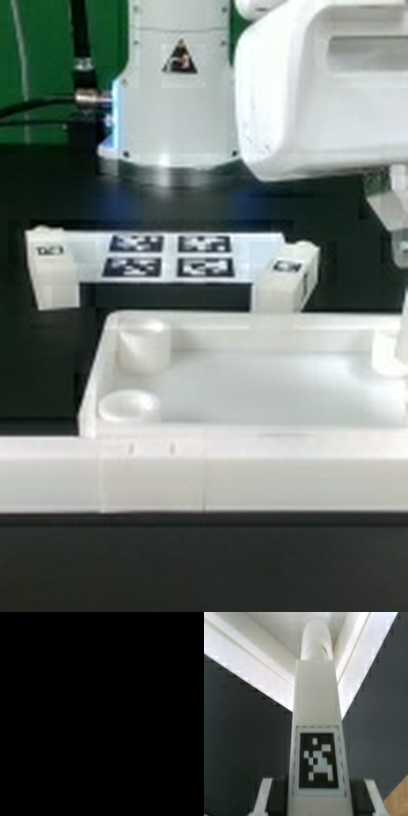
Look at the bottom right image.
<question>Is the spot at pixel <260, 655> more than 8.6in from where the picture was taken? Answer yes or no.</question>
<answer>no</answer>
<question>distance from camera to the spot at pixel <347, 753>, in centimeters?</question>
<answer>23.9cm</answer>
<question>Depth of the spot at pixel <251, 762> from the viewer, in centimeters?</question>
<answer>25.5cm</answer>
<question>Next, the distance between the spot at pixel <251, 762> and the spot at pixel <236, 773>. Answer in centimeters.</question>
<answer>3.8cm</answer>
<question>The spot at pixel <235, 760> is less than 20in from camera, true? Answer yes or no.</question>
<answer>yes</answer>
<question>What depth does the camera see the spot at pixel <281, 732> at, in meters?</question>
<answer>0.224m</answer>
